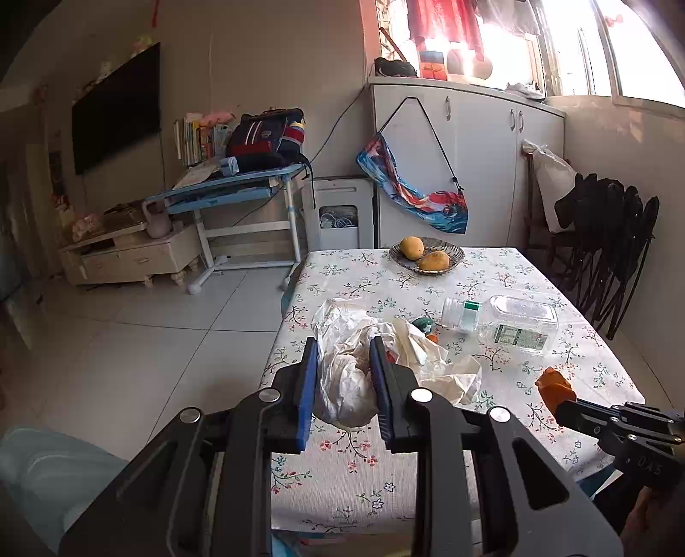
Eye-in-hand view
lens-to-pixel [453, 324] distance:
314mm.
pixel [330, 173] depth from viewpoint:
1413mm.
camera depth of pixel [240, 145]:
957mm.
pixel [364, 188] z distance from camera:
1242mm.
pixel [410, 132] camera distance:
1087mm.
estimated depth of pixel [528, 374]:
242mm.
sensor-to-pixel [181, 277] distance:
1379mm.
